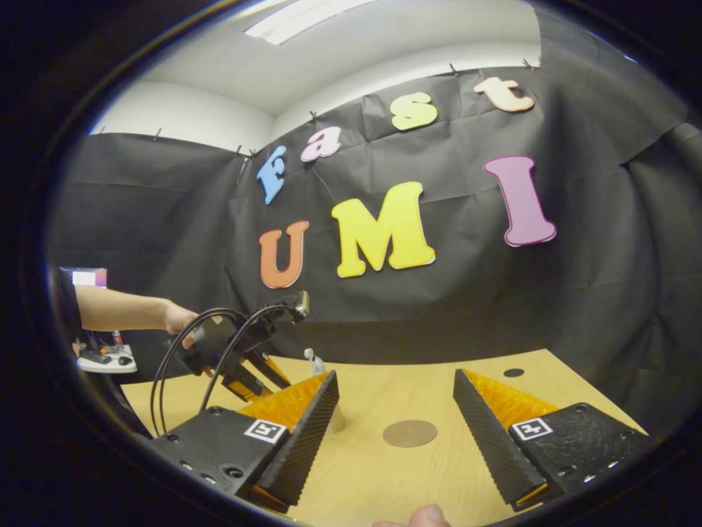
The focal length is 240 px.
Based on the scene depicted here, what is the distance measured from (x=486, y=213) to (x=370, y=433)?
26.99 inches

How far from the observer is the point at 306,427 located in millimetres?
80

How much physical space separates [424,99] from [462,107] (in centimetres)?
20.0

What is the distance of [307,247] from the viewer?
3.242 ft

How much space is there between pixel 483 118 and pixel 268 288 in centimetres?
126.1

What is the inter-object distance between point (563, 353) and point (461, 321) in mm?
349

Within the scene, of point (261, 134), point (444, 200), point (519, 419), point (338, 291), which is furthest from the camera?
point (261, 134)

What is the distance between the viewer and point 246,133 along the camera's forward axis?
181.9cm

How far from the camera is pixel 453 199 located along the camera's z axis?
658mm

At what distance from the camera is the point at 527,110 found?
1.668 ft

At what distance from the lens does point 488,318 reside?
0.56m

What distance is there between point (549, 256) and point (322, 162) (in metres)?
1.06

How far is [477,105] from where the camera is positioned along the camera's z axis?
0.65 metres

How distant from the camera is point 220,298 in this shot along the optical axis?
1260mm

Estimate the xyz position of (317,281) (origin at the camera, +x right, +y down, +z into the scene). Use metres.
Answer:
(-0.132, 0.078, 0.911)

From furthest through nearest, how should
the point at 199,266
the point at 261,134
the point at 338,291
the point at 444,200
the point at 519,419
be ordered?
the point at 261,134, the point at 199,266, the point at 338,291, the point at 444,200, the point at 519,419

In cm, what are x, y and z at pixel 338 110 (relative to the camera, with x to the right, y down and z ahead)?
(-12.6, -99.8, 109.3)

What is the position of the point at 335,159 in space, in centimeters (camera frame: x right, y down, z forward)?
(-9.5, -55.6, 101.3)

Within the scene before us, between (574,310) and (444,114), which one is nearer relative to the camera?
(574,310)

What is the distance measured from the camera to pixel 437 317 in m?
0.63

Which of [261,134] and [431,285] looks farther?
[261,134]

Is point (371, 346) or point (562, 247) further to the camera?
point (371, 346)

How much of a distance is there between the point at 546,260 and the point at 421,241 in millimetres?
386
